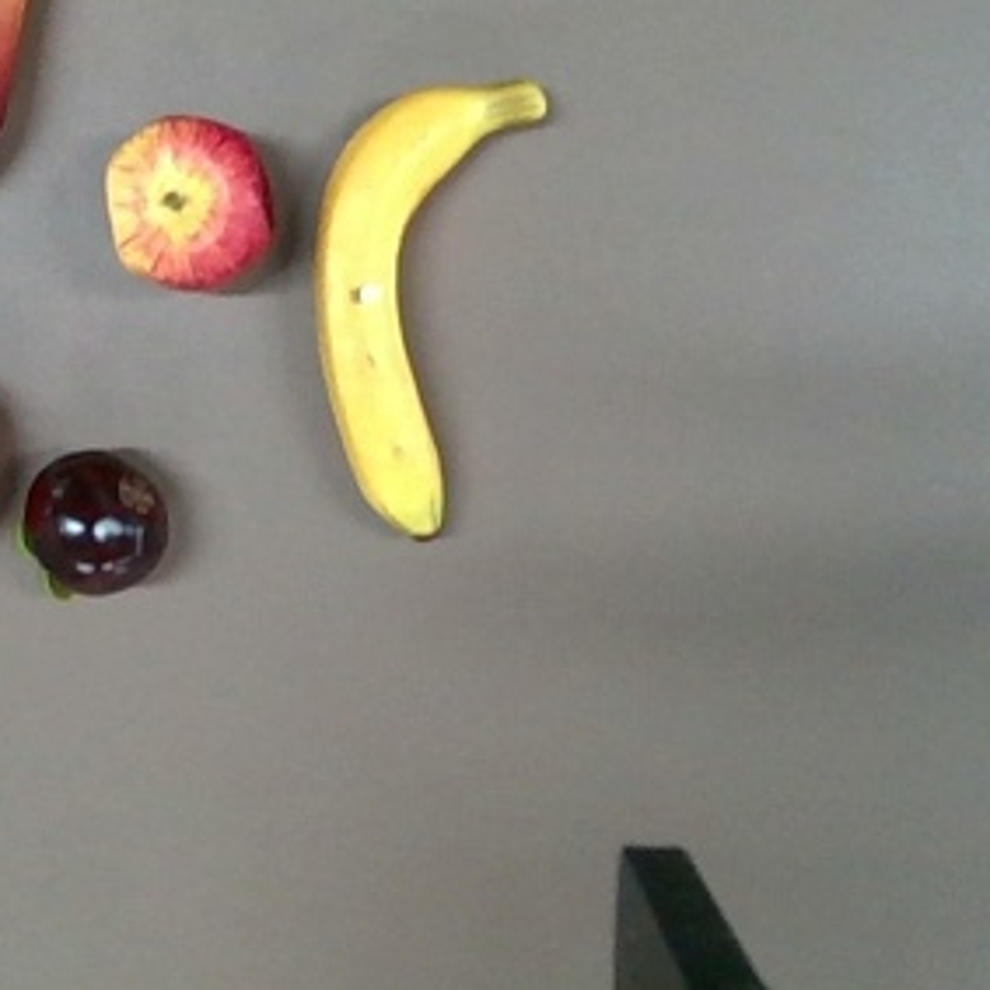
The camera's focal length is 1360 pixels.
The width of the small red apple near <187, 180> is 6cm.
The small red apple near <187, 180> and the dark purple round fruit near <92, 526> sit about 14cm from each other.
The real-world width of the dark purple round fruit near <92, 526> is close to 6cm.
